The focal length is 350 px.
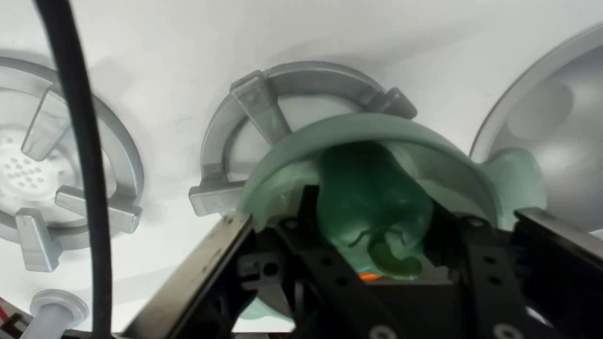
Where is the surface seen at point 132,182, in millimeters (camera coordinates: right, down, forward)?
(-107, 8, 219)

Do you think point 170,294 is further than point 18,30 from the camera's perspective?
No

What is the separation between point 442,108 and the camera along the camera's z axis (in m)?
0.202

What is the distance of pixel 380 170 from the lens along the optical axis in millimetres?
136

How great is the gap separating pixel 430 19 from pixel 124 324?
338 mm

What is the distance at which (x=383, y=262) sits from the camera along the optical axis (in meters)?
0.124

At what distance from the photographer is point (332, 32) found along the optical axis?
18.0cm

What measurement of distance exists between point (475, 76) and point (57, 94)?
221 mm

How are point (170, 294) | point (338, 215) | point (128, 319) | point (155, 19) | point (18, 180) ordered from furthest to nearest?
1. point (128, 319)
2. point (18, 180)
3. point (155, 19)
4. point (338, 215)
5. point (170, 294)

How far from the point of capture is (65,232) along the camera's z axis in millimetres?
238

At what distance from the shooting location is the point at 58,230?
0.238 meters

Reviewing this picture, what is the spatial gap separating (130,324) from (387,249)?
0.085 m

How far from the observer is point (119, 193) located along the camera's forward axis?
8.76 inches

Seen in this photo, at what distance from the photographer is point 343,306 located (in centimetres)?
7.6

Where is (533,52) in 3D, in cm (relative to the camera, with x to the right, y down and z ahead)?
(12.4, -6.4, 18.6)

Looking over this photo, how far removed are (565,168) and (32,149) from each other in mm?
339

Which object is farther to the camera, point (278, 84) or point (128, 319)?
point (128, 319)

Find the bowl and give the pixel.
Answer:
(376, 125)
